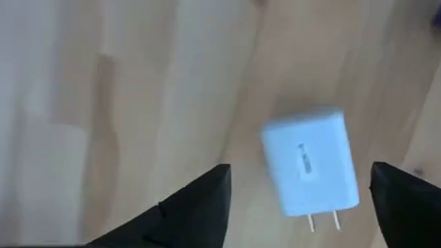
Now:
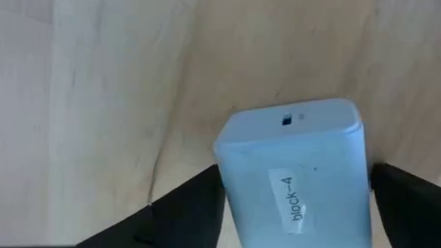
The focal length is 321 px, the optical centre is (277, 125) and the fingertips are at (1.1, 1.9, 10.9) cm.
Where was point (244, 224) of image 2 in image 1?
[278, 179]
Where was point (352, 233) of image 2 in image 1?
[344, 181]
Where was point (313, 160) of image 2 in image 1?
[316, 136]
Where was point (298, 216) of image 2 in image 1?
[309, 168]
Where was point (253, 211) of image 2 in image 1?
[283, 169]
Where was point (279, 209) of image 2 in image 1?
[297, 164]
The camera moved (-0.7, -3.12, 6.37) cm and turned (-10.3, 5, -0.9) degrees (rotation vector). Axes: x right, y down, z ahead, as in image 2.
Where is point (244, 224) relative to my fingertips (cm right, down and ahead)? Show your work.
Match in image 1: (278, 179)
Lens distortion: small
Corrected for the turn = (278, 179) rotated by (10.3, -5, 0.9) degrees = (250, 121)
Shift in y = 121 − 224 = -103 px
Pixels from centre = 121 − 125 = -4 px
Depth = (focal length × move down − pixels from centre × move ahead) / shift = (321 × (-3.12) − (-4) × 6.37) / (-103) = (-1001.52 − (-25.48)) / (-103) = -976.04 / (-103) = 9.5 cm
Right of the camera = (x − centre x) × depth / focal length = (244 − 277) × 9.5 / 321 = -1.0 cm
Down from the camera = (y − centre y) × depth / focal length = (224 − 125) × 9.5 / 321 = 2.9 cm
Offset = (right, down, depth) − fingertips = (-1.0, 2.9, 9.5) − (1.1, 1.9, 10.9) = (-2.1, 1.0, -1.4) cm
Would closing now pinch that exact spot? maybe
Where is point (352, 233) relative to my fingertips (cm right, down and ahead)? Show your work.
Match in image 1: (344, 181)
Lens distortion: small
Corrected for the turn = (344, 181) rotated by (10.3, -5, 0.9) degrees = (314, 123)
Shift in y = 123 − 233 = -110 px
Pixels from centre = 123 − 125 = -2 px
Depth = (focal length × move down − pixels from centre × move ahead) / shift = (321 × (-3.12) − (-2) × 6.37) / (-110) = (-1001.52 − (-12.74)) / (-110) = -988.78 / (-110) = 9.0 cm
Right of the camera = (x − centre x) × depth / focal length = (352 − 277) × 9.0 / 321 = 2.1 cm
Down from the camera = (y − centre y) × depth / focal length = (233 − 125) × 9.0 / 321 = 3.0 cm
Offset = (right, down, depth) − fingertips = (2.1, 3.0, 9.0) − (1.1, 1.9, 10.9) = (1.0, 1.1, -1.9) cm
Would closing now pinch that exact spot? yes
